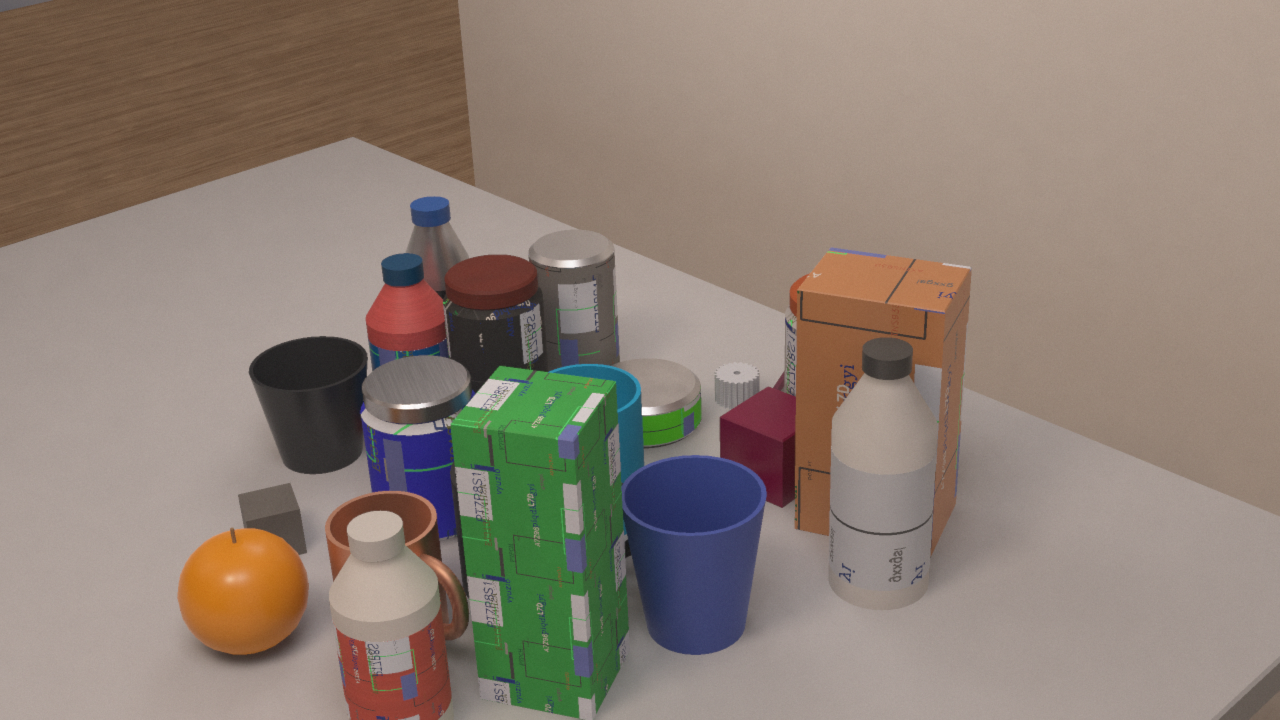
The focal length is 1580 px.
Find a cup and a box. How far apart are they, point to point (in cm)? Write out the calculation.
Cup: at (694, 567), depth ≈ 92.1 cm
Box: at (544, 538), depth ≈ 86.1 cm
Offset across the image ≈ 8.7 cm
Depth offset = 92.1 - 86.1 = 6.0 cm
Straight-line distance = √(offset across the image² + depth offset²) = √(8.7² + 6.0²) = 10.6 cm
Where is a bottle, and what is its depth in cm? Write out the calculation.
Position in the image: (389, 627)
Edge pixels: (333, 625), (441, 611)
Apparent span = √((441 - 333)² + (625 - 611)²) = 109 px
Actual span ≈ 5.9 cm
Depth = focal length · actual span / apparent span = 1580 · 5.9 / 109 = 85.5 cm
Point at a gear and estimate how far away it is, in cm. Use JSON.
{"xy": [735, 384], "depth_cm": 121.2}
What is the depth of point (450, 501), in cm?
106.4
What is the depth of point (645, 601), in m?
0.962
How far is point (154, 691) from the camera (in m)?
0.952
